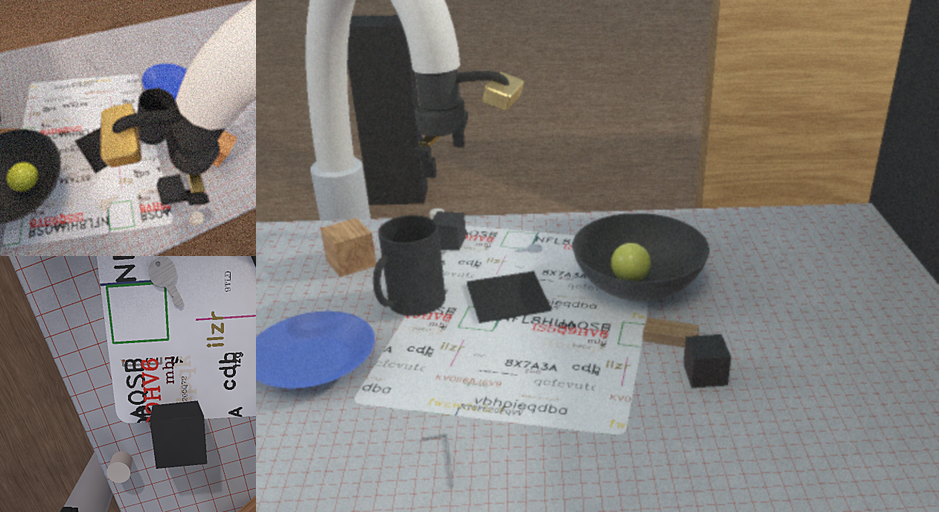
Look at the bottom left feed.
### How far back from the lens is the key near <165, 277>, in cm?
21.9 cm

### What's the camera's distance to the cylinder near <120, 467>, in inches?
9.6 in

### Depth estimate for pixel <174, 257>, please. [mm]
218 mm

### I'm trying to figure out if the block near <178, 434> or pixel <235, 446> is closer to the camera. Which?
the block near <178, 434>

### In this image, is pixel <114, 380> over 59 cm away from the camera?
no

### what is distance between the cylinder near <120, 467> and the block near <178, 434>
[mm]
73 mm

